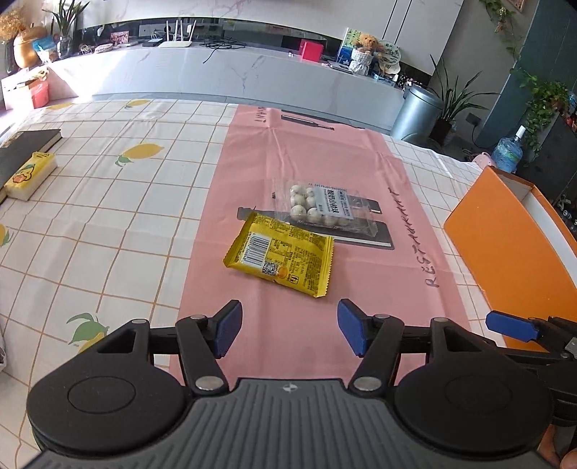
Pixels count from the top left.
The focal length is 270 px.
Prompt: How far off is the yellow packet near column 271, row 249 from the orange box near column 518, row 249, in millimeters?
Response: approx 276 millimeters

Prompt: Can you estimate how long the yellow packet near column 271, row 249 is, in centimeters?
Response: close to 8.6 centimeters

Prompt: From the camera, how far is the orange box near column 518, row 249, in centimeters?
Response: 22.4 centimeters.

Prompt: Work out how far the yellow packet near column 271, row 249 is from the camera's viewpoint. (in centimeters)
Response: Maybe 22.5 centimeters.

